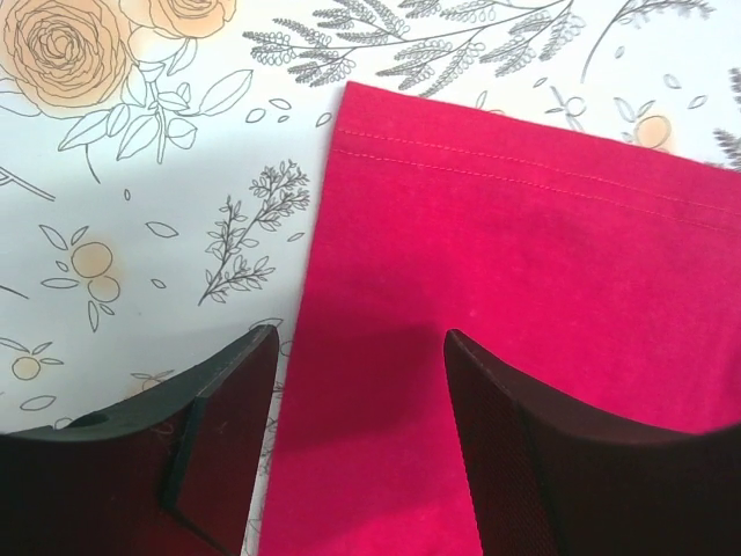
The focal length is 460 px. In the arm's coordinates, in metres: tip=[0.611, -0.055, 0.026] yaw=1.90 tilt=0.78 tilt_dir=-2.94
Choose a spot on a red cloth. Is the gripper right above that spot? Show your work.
Red cloth: at (582, 254)
Where the gripper would land: (355, 333)
Gap right in the image ≈ 0.080 m
Gap up in the image ≈ 0.027 m
Image right, in the arm's axes = (cos(yaw), sin(yaw)) = (cos(1.90), sin(1.90)) = (-0.323, 0.946)
Image up, in the arm's axes = (-sin(yaw), cos(yaw)) = (-0.946, -0.323)
Move = gap right × image right + gap up × image up = 0.080 × (-0.323, 0.946) + 0.027 × (-0.946, -0.323) = (-0.051, 0.067) m
New position = tip + move = (0.611, -0.055) + (-0.051, 0.067) = (0.560, 0.012) m
Length of the move = √((-0.051)² + 0.067²) = 0.084 m
Lined up (within 0.02 m)? 0.084 ≥ 0.02, so no
